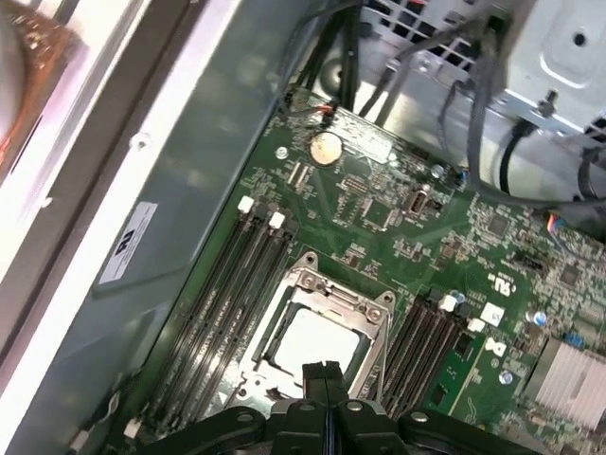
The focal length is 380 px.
which one is more distant point (148, 201) or point (108, 436)
a: point (108, 436)
b: point (148, 201)
Answer: a
Is point (479, 133) nearer to the camera than point (371, 359), or the other way round?
a: point (371, 359)
b: point (479, 133)
Answer: b
If you measured straight from point (371, 359) to point (219, 99) with a ruler, what would you get?
a: 32.9 cm
b: 17.7 cm
Answer: b
which is deeper point (452, 388) or point (512, 118)
a: point (512, 118)
b: point (452, 388)
Answer: a
dist point (512, 118) to point (148, 201)?
a: 24.6 cm
b: 17.5 cm
Answer: a
How much is the distance from point (108, 436) to point (479, 133)?
a: 77.7 cm
b: 39.2 cm
c: 55.2 cm
d: 27.9 cm
Answer: d
